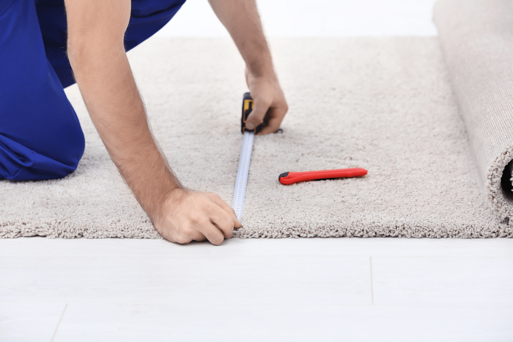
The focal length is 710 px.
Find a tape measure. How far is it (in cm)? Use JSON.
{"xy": [242, 162], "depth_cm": 130.3}
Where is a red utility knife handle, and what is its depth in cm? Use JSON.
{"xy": [320, 174], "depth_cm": 123.2}
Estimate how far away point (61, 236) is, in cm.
112.6
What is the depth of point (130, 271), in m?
1.058
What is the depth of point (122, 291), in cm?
102.5
